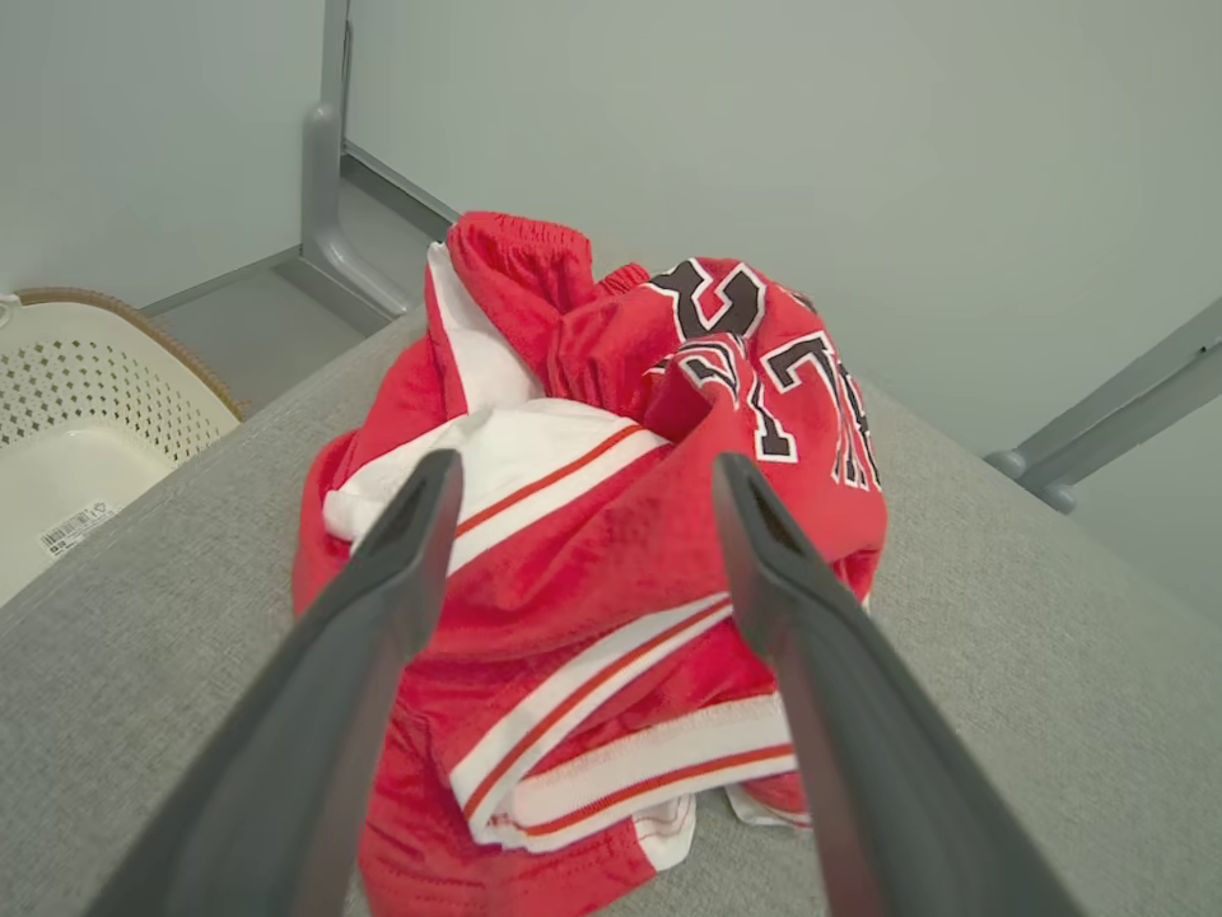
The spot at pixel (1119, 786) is 0.0 cm above the tabletop.
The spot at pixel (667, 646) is 6.3 cm above the tabletop.
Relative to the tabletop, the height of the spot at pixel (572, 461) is 8.8 cm.
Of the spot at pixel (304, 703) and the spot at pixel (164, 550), the spot at pixel (304, 703) is higher.
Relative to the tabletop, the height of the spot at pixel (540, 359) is 5.5 cm.
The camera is 23.3 cm above the tabletop.
